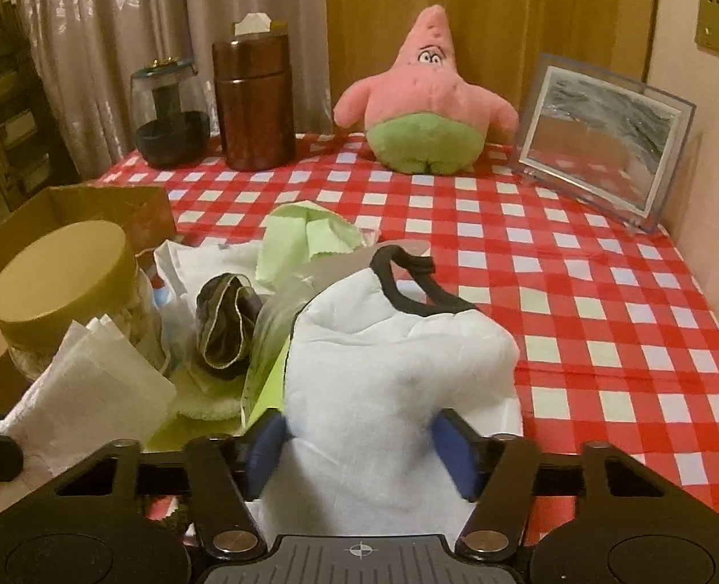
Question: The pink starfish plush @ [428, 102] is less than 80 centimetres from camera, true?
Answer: yes

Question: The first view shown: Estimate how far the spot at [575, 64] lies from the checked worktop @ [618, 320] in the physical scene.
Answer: Just about 33.5 centimetres.

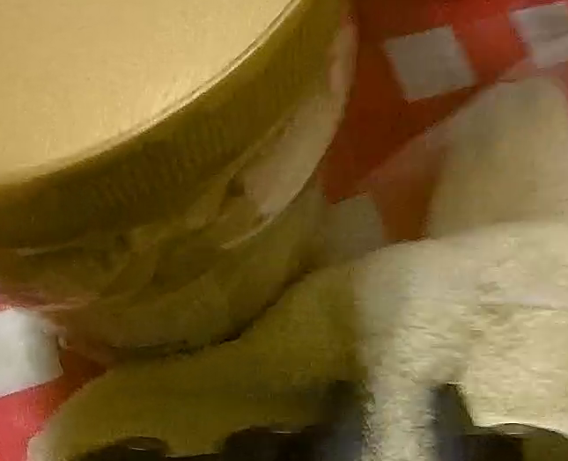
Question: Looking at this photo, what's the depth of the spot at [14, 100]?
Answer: Somewhere near 6.9 centimetres.

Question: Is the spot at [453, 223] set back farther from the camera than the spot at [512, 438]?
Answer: yes

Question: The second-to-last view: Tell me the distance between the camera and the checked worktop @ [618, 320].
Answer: That's 32.6 centimetres.

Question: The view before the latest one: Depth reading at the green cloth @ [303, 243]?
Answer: 32.5 centimetres from the camera.

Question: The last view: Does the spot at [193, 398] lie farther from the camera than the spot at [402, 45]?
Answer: no

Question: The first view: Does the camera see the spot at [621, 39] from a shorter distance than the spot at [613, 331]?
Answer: no

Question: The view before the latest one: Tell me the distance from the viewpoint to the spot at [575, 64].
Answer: That's 43.6 centimetres.

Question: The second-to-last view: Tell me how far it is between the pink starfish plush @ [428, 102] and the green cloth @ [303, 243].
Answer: About 27.2 centimetres apart.

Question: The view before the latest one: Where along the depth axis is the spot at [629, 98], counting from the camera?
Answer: The spot at [629, 98] sits about 39.8 centimetres away.

